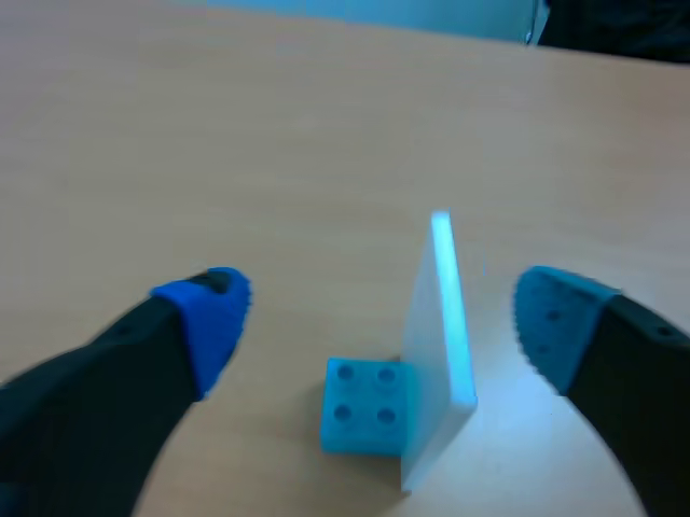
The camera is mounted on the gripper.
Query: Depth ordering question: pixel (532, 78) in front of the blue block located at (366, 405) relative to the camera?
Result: no
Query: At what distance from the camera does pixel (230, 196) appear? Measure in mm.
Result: 257
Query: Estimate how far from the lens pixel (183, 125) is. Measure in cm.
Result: 29.8
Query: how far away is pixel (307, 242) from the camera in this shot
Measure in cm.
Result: 23.9
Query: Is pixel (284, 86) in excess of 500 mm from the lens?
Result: no
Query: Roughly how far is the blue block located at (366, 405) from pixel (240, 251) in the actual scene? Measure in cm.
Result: 11.4
